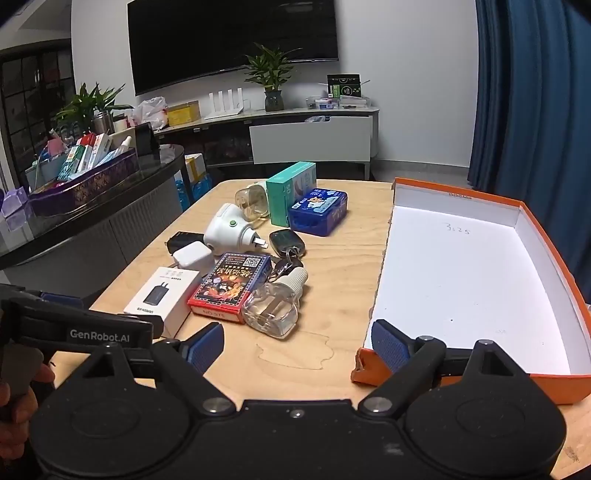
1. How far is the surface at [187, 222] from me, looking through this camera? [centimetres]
It's roughly 44.3 centimetres from the lens.
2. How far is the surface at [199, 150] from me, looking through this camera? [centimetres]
The surface at [199, 150] sits about 143.5 centimetres away.
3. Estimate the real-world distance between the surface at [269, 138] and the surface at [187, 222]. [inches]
It comes to 39.3 inches.
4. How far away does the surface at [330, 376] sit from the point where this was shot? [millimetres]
The depth is 204 millimetres.
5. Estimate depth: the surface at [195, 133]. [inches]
Looks like 54.0 inches.
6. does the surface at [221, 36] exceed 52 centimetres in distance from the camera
Yes
